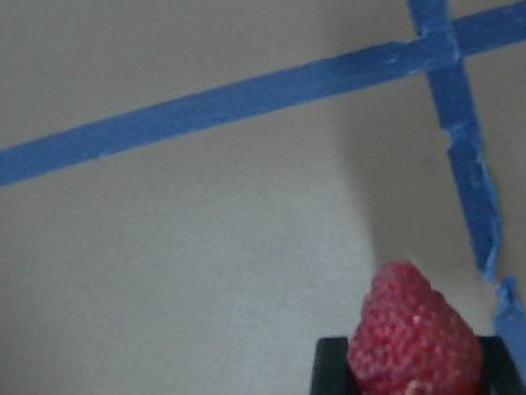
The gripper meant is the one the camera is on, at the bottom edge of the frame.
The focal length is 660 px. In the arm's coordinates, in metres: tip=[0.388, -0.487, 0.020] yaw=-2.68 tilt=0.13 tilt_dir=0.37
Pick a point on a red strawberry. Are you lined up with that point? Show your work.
Red strawberry: pixel (415, 361)
Going straight down, the gripper lands at: (410, 378)
Gap right in the picture ≈ 0.003 m
Gap up in the picture ≈ 0.014 m
Picture right, in the arm's axes = (cos(yaw), sin(yaw)) = (cos(-2.68), sin(-2.68)) = (-0.895, -0.445)
Picture up, in the arm's axes = (-sin(yaw), cos(yaw)) = (0.445, -0.895)
Move = gap right × picture right + gap up × picture up = 0.003 × (-0.895, -0.445) + 0.014 × (0.445, -0.895) = (0.004, -0.014) m
New position = tip + move = (0.388, -0.487) + (0.004, -0.014) = (0.392, -0.501) m
Distance to move = √(0.004² + (-0.014)²) = 0.015 m
Lined up (within 0.02 m)? 0.015 < 0.02, so yes
